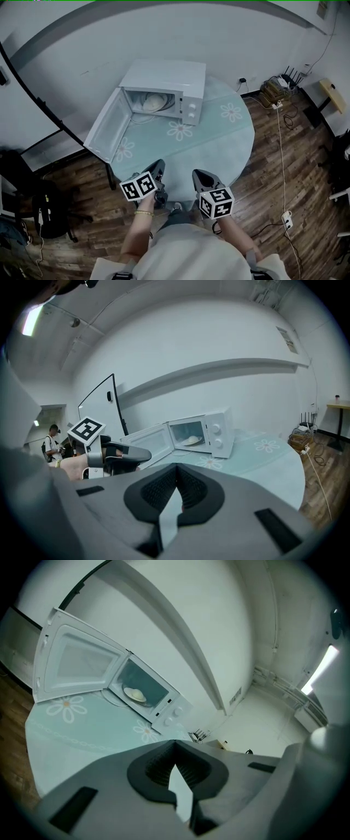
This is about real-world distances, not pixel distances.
Distance of point (x=232, y=399) relative to point (x=122, y=447)? Round it. Don't use digits.
One hundred eight centimetres
Distance of point (x=158, y=418) relative to point (x=115, y=355)? Round it. Don't use digits.
One hundred twenty-one centimetres
Distance of point (x=230, y=370) relative to point (x=244, y=370)? Round it. Don't use digits.
Twenty-one centimetres
Looking at this photo, would you say point (x=122, y=447) is nearer to the camera than point (x=244, y=370)?
Yes
How far does the camera sit from point (x=232, y=399)? Round it. Don't use digits.
Eighty-four centimetres
